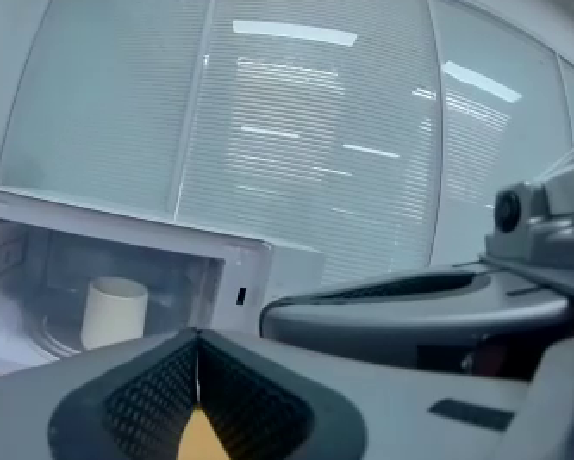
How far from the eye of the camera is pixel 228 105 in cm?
104.5

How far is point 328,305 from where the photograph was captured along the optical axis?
0.10 m

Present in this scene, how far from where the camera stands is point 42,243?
36.7 cm

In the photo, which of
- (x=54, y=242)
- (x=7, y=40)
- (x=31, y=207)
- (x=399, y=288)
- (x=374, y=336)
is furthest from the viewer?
(x=7, y=40)

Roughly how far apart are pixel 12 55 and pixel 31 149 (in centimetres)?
74.7

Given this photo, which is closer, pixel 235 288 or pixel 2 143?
pixel 235 288

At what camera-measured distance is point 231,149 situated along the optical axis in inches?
41.72

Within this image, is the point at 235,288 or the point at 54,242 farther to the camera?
the point at 54,242

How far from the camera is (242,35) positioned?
3.385 feet

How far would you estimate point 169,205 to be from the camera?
40.88 inches

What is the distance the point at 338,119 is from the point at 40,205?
3.744 ft

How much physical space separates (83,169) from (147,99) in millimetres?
485

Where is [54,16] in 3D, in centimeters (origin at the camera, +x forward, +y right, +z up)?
(86.2, -136.5, 137.8)

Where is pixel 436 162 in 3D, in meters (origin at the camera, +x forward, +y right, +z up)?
(1.176, 0.697, 0.283)

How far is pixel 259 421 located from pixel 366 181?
3.778 feet

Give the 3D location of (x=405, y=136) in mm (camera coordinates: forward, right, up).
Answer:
(1156, 551, 397)

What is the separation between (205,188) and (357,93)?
31.62 inches

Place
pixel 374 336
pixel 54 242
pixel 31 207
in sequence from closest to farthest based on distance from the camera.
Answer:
pixel 374 336 → pixel 31 207 → pixel 54 242

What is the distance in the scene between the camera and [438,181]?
1.18 metres

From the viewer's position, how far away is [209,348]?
9.8 cm

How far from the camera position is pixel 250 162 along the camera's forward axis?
107.4 centimetres

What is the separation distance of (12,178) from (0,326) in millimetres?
1394

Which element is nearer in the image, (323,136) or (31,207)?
(31,207)
